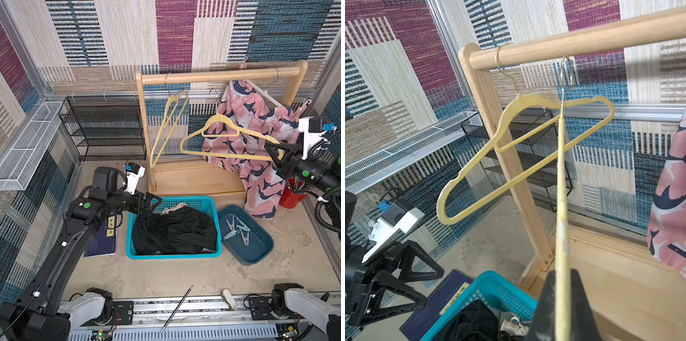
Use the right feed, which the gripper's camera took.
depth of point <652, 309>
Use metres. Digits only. 0.480
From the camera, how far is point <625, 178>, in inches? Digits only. 25.1
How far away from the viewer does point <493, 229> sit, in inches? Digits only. 36.3
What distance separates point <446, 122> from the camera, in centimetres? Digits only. 89.4
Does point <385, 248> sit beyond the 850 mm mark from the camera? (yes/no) no
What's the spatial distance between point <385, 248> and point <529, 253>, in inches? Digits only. 17.3
